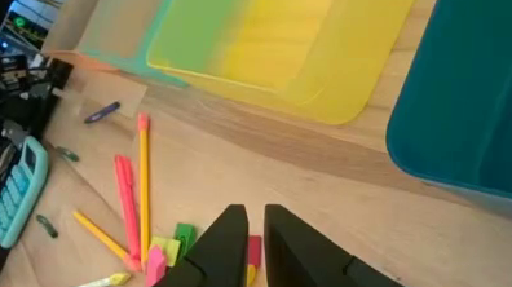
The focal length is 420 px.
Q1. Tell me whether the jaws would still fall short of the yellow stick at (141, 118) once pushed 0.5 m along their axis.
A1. No.

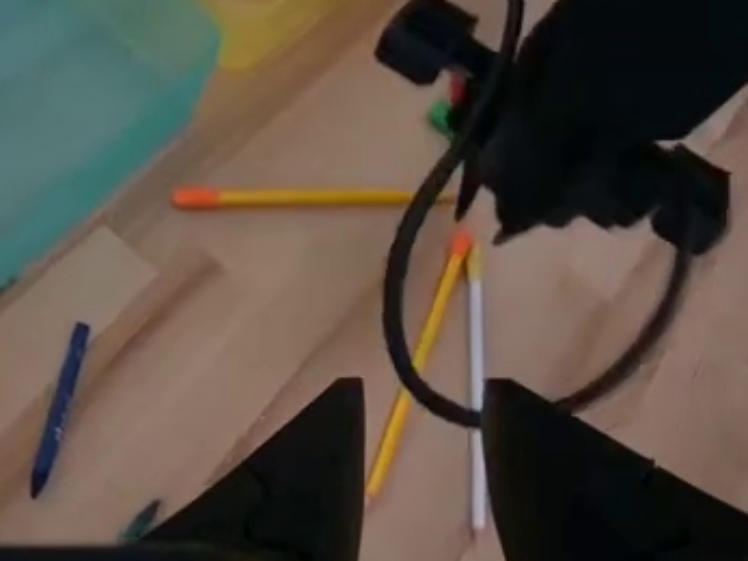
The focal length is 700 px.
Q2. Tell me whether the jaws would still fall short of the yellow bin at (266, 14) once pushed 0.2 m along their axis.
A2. Yes.

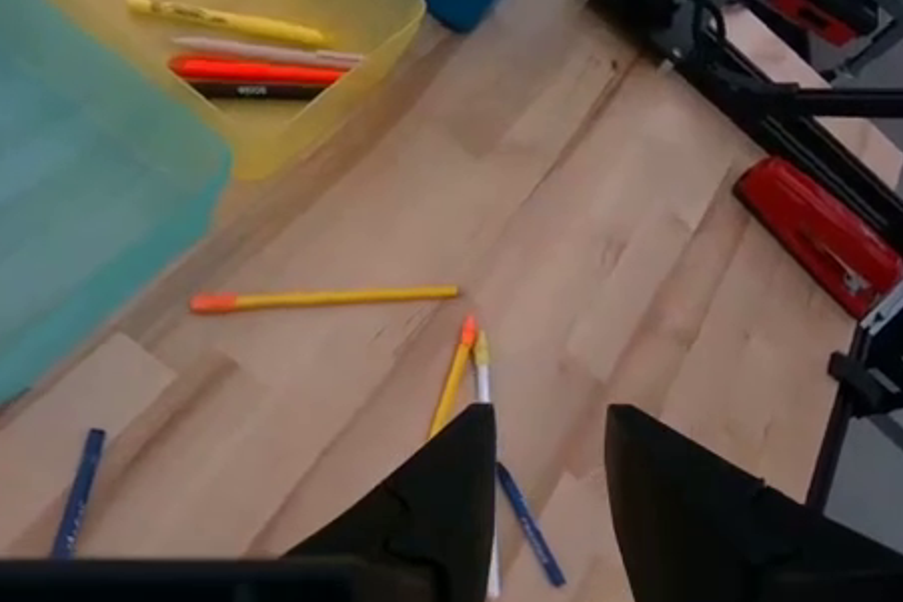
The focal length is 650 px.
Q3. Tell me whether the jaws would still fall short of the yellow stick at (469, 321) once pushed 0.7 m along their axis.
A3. No.

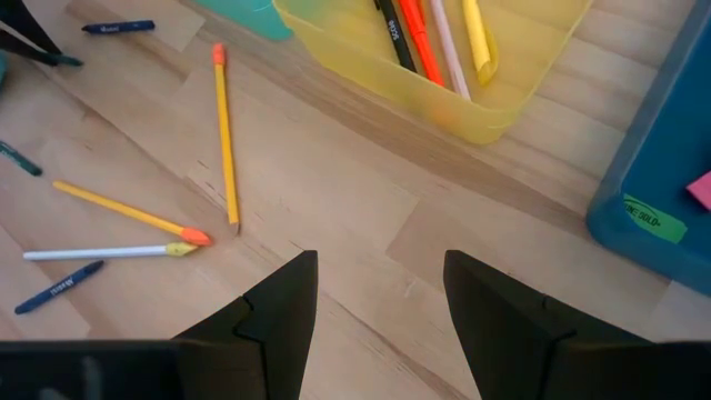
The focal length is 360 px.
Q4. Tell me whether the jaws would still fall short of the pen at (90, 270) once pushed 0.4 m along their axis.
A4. No.

